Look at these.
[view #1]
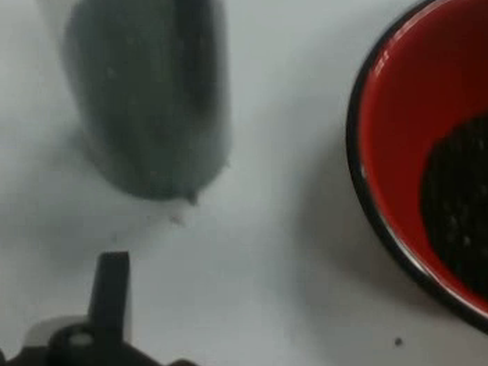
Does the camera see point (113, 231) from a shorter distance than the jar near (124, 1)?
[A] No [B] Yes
[A]
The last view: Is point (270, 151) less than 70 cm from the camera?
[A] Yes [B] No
[A]
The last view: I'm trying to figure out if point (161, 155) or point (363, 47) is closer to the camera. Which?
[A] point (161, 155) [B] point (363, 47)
[A]
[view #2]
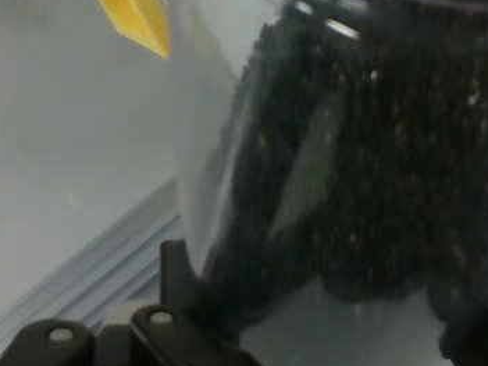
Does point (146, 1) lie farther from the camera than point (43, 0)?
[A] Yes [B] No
[B]
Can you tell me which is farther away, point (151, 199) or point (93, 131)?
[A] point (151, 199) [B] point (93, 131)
[B]
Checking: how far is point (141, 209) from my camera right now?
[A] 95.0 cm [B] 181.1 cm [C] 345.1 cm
[A]
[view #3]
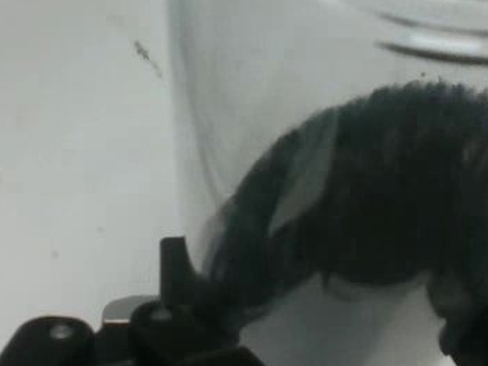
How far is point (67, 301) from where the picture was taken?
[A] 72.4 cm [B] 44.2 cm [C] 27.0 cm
[B]
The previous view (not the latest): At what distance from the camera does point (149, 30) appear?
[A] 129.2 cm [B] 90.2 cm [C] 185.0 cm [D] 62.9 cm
[B]
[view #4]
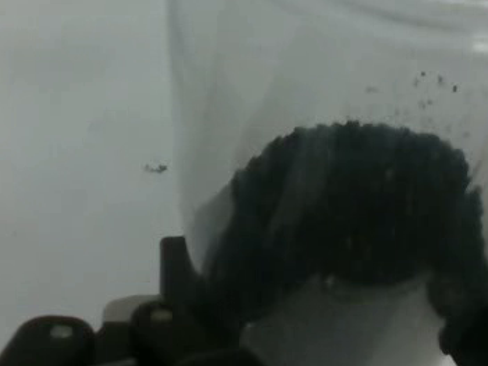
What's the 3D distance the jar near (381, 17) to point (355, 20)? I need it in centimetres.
1.0 cm
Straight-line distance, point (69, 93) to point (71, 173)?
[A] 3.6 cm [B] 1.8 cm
[A]
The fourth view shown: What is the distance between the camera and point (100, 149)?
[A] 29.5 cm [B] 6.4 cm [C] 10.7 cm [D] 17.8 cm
[A]
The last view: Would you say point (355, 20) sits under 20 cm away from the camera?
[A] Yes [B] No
[B]
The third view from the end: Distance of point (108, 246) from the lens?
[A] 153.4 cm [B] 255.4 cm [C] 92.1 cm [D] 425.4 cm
[C]
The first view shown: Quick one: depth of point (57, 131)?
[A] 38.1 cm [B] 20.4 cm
[A]
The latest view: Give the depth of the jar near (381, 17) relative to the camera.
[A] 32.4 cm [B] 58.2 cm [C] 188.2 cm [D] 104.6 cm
[A]
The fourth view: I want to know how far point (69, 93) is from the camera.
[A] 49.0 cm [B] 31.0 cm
[B]
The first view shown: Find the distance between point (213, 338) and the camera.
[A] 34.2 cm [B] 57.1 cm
[A]
